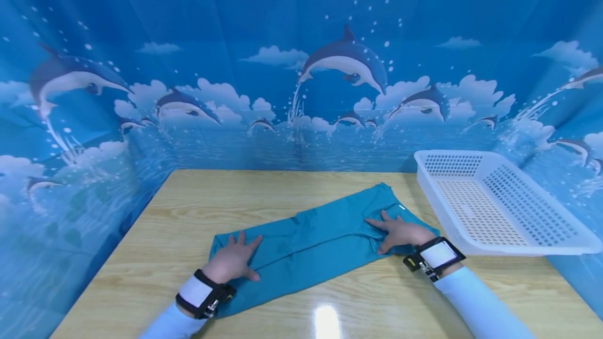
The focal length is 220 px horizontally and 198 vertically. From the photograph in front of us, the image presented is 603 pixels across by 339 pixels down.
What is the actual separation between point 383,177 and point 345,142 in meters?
0.204

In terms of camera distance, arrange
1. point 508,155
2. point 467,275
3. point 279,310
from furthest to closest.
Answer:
1. point 508,155
2. point 279,310
3. point 467,275

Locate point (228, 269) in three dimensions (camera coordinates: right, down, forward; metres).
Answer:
(-0.126, 0.189, 0.383)

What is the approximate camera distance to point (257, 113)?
1.840 feet

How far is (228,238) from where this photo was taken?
0.539m

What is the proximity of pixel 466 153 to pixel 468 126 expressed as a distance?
0.131 metres

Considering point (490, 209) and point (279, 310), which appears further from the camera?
point (490, 209)

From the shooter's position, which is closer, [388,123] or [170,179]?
[388,123]

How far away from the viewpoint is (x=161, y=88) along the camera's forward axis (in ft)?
1.660

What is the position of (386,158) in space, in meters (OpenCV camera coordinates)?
(0.262, -0.038, 0.696)

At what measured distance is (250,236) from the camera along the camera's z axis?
54.4cm

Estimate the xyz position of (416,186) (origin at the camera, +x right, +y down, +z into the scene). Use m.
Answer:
(0.354, 0.058, 0.692)

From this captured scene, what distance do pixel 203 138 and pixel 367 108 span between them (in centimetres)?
45.4

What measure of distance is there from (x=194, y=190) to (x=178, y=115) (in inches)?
9.55

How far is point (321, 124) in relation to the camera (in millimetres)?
581

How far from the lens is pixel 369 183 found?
0.691 m

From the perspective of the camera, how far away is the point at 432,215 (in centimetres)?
60.6

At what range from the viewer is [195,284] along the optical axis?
36.0cm

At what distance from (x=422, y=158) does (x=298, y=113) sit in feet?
1.321

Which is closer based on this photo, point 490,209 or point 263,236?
point 263,236

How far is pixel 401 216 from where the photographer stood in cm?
59.4

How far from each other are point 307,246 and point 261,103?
1.279 ft

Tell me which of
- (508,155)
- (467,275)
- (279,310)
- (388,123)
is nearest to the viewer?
(467,275)
